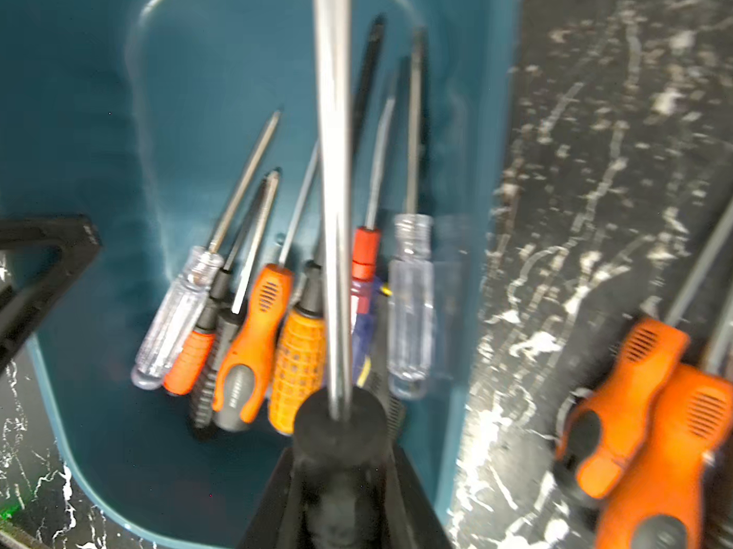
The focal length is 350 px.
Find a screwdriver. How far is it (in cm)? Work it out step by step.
Pixel: (176, 318)
Edge pixels: (141, 388), (280, 111)
Size in pixels = sqrt((280 - 141)^2 + (388 - 111)^2) = 310 px
Real size: about 15.2 cm
Distance = focal length * real size / size in pixels = 350 * 15.2 / 310 = 17.2 cm
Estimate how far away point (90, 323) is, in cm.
16.6
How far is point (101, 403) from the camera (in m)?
0.170
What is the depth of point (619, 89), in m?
0.153
